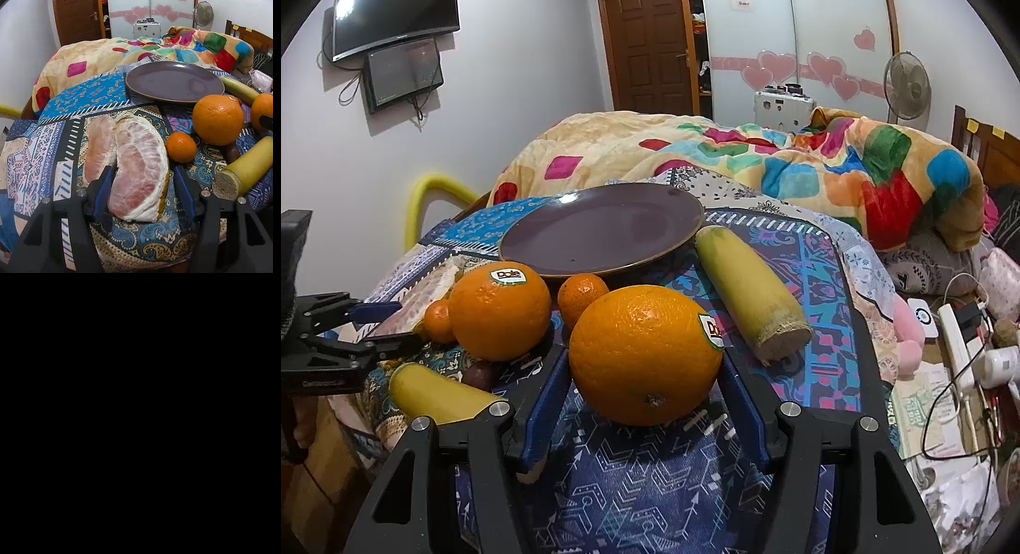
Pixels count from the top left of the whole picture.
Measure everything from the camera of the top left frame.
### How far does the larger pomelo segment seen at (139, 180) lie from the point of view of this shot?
10.2 centimeters.

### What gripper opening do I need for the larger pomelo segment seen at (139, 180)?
Approximately 4.6 centimeters.

